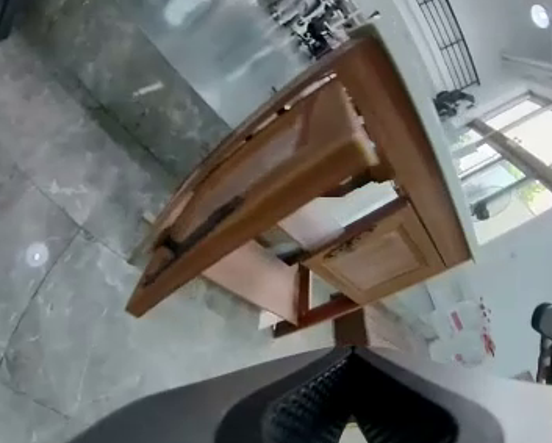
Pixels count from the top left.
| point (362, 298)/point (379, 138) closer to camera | Point (379, 138) |
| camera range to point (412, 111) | 11 inches |
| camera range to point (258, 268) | 33 inches |
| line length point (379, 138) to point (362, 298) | 18 inches |
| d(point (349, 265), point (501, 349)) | 102 inches |
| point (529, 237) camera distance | 71 inches |
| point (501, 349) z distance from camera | 59 inches |
